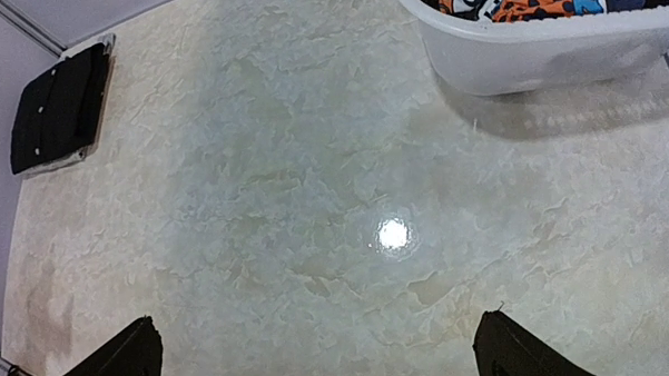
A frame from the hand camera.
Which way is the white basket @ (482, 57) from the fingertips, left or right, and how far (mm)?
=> 138 to the right
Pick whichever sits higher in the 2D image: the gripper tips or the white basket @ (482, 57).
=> the white basket @ (482, 57)
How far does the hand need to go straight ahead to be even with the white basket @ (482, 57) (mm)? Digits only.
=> 228
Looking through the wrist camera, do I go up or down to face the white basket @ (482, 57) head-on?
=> up
